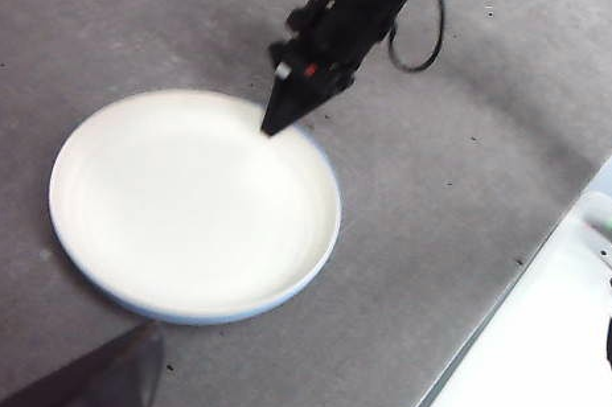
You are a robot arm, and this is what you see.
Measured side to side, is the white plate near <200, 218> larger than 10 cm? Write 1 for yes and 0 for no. 1
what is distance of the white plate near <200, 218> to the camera 50.2 cm
